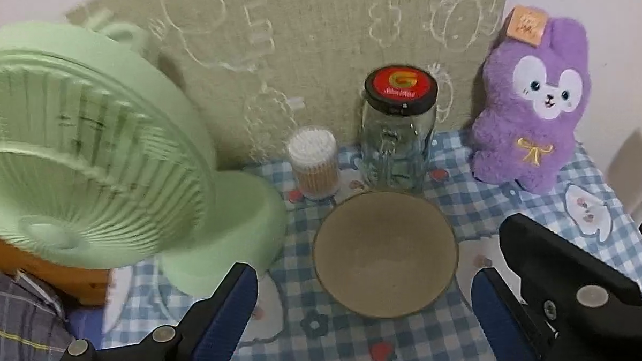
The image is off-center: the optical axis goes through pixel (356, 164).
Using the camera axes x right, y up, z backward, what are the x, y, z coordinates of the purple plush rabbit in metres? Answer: (0.191, 0.081, -0.320)
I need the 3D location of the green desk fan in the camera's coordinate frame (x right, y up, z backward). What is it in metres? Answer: (-0.122, 0.009, -0.107)
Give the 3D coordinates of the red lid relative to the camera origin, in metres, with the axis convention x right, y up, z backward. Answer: (0.037, 0.089, -0.305)
